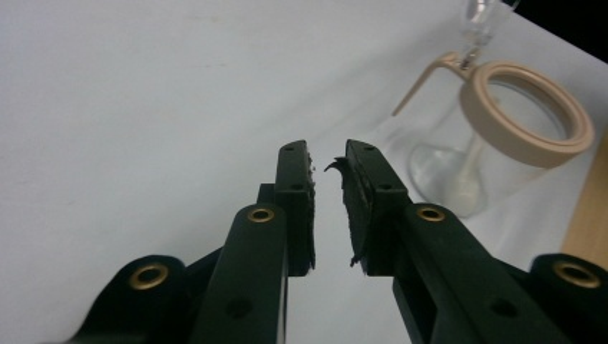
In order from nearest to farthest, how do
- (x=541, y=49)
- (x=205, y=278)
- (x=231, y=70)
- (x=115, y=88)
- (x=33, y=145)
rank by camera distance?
(x=205, y=278)
(x=33, y=145)
(x=115, y=88)
(x=231, y=70)
(x=541, y=49)

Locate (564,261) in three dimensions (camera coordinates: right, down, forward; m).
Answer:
(0.051, 0.018, 0.061)

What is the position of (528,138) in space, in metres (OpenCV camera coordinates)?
(0.128, -0.019, 0.176)

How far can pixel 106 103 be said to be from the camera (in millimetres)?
237

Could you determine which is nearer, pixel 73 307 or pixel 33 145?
pixel 73 307

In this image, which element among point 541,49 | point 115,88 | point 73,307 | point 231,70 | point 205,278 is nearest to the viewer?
point 205,278

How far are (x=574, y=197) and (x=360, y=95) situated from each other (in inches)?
9.10

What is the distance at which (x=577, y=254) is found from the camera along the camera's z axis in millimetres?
263

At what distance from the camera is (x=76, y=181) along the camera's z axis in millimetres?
201

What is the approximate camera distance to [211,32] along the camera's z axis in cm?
31.4

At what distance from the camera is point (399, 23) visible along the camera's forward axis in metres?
0.418

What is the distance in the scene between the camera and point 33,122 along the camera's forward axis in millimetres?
215

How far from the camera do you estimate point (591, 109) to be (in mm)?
400

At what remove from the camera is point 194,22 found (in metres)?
0.316

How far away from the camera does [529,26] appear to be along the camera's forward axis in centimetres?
50.4

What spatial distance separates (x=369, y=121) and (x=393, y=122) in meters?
0.026

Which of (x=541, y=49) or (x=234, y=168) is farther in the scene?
(x=541, y=49)

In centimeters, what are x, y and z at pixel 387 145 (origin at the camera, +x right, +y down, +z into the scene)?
(7.5, -2.4, 28.0)

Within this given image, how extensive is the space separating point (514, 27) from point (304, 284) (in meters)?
0.537

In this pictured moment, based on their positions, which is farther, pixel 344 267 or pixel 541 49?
pixel 541 49

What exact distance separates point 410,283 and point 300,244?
2.9cm

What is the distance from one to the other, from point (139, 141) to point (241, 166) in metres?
0.076

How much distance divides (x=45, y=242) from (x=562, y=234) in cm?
38.8
